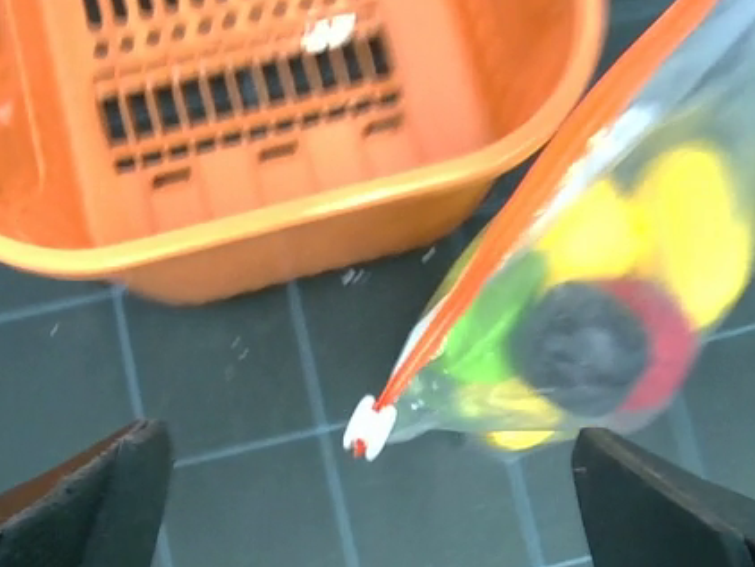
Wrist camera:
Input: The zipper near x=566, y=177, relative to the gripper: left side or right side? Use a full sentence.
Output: The zipper near x=566, y=177 is positioned to the gripper's right.
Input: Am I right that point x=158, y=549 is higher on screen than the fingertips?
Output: No.
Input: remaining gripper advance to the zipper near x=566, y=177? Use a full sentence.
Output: The fingertips would come level with the zipper near x=566, y=177 after a forward move of 0.096 m.
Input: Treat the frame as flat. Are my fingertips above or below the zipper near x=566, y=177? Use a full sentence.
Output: In the frame, the fingertips are below the zipper near x=566, y=177.
